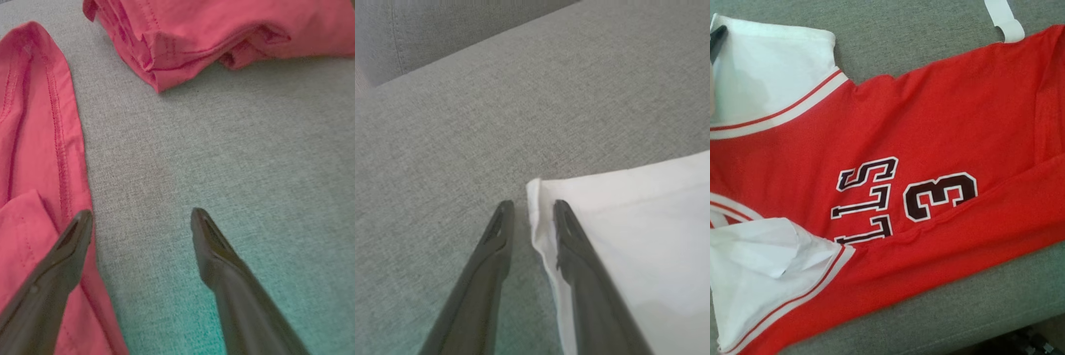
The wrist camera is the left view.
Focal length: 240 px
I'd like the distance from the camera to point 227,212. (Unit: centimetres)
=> Around 12.3 centimetres.
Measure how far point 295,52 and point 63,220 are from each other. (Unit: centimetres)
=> They're about 16.2 centimetres apart.
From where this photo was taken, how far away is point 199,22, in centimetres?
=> Roughly 15.1 centimetres from the viewpoint.
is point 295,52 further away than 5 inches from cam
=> Yes.
